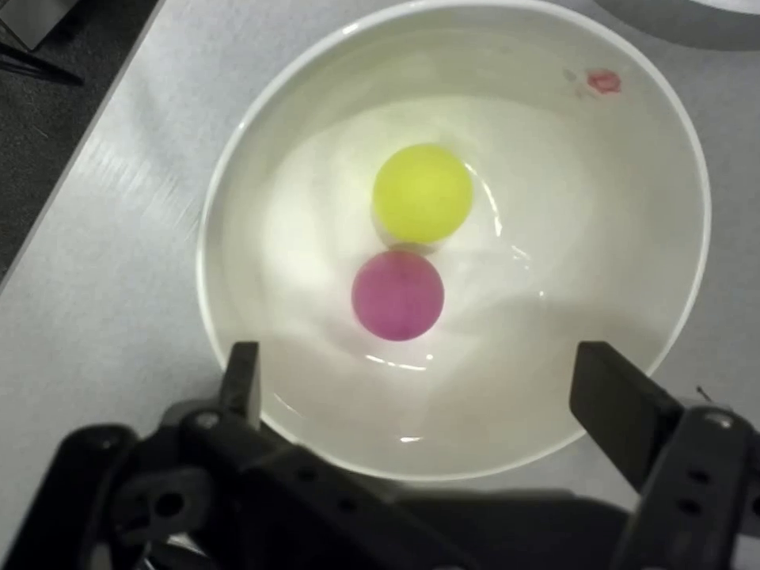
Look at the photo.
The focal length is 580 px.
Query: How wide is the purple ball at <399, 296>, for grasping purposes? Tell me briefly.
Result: Maybe 3.9 cm.
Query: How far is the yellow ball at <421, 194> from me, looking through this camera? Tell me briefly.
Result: About 22.3 cm.
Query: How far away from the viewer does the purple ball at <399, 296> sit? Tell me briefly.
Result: I'd say 24.6 cm.
